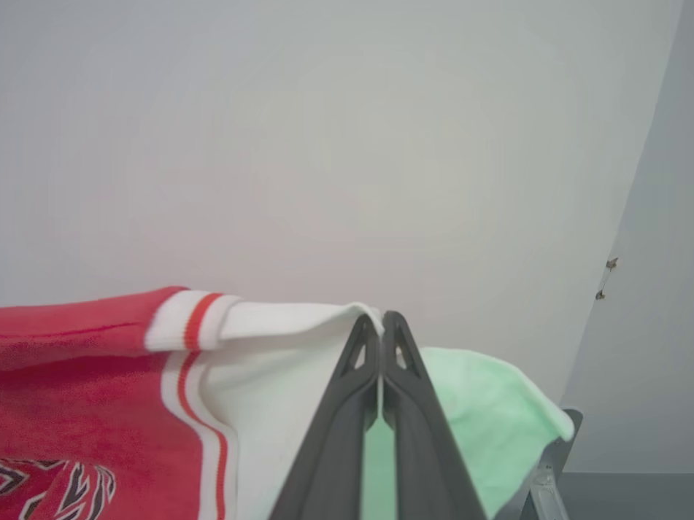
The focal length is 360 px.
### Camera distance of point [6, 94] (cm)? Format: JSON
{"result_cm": 26.0}

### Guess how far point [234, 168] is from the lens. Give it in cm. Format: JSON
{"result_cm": 29.6}

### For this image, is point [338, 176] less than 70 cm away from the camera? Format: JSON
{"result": true}

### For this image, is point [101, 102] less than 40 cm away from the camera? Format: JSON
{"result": true}

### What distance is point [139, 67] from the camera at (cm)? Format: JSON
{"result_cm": 27.3}

